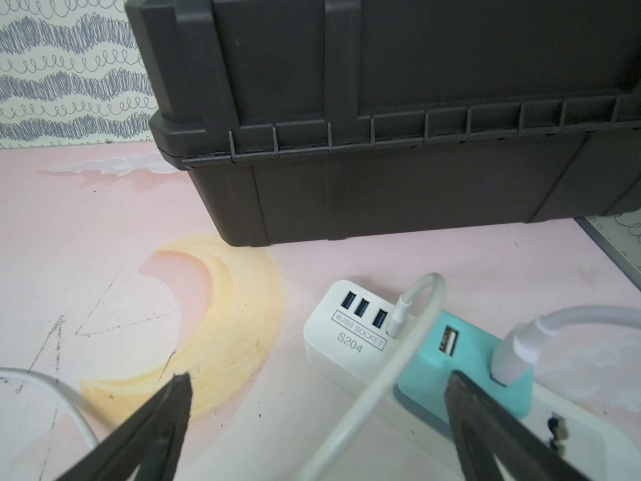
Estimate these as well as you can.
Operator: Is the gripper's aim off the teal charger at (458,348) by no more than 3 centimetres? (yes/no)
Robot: No.
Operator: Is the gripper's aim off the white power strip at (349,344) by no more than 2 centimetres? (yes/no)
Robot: No.
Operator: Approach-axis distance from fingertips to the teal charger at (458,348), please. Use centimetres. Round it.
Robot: About 1 centimetre.
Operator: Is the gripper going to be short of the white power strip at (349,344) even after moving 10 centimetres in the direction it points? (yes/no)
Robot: No.
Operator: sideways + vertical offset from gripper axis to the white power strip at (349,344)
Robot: You'd move 1.9 centimetres to the right and 3.4 centimetres down.
